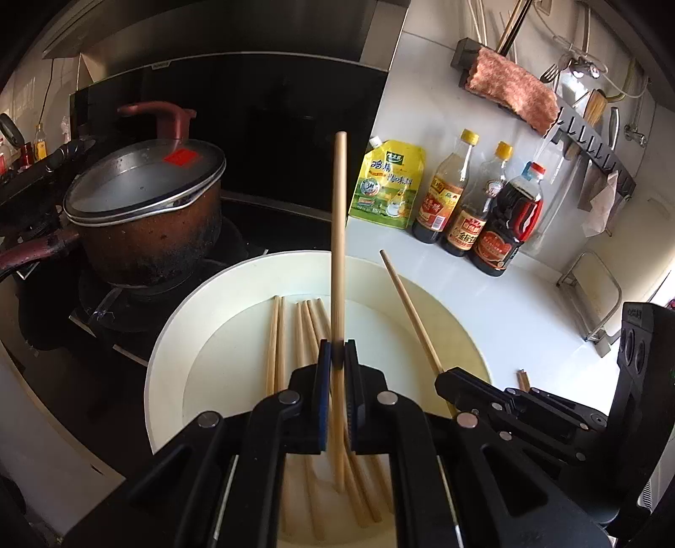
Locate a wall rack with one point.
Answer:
[591, 148]

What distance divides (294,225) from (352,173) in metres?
0.140

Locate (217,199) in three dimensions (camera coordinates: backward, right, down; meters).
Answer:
(-0.243, -0.127, -0.089)

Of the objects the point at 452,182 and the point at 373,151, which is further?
the point at 373,151

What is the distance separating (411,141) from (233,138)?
340 mm

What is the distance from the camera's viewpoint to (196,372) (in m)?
0.202

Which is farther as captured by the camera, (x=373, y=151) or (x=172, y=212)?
(x=373, y=151)

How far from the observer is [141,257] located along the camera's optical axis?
0.604ft

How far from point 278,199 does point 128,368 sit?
0.393 m

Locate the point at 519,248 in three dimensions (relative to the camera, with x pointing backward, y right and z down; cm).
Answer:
(-54.8, 47.6, -8.8)

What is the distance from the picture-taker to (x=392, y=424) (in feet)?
0.220

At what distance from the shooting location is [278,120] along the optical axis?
1.221ft

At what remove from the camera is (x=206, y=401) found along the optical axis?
0.187m

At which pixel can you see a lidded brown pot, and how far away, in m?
[148,219], 0.165 m

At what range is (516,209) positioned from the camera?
1.310ft

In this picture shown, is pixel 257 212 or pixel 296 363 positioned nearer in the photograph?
pixel 296 363

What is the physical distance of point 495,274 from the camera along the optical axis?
48.5 centimetres

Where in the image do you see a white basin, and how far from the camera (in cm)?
(169, 350), 16.8 cm

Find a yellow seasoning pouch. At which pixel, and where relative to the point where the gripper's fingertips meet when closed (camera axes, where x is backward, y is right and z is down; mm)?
[388, 186], offset (-353, 103, -228)

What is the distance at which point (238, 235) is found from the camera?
0.317 m

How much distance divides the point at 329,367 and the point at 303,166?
1.350ft
